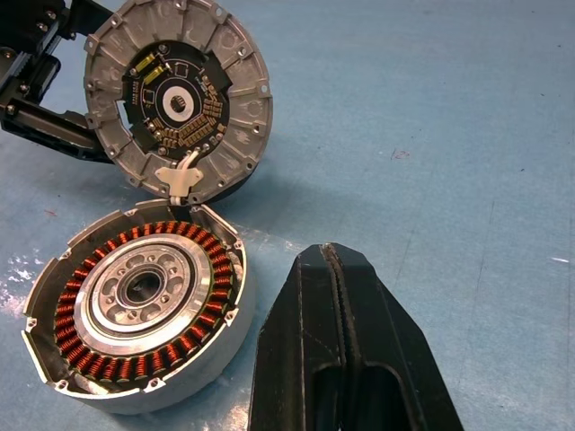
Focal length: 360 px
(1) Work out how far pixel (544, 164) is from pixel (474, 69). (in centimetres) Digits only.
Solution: 11
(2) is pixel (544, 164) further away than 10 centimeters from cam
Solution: Yes.
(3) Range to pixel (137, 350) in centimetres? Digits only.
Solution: 13
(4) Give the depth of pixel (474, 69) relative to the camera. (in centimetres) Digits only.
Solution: 27
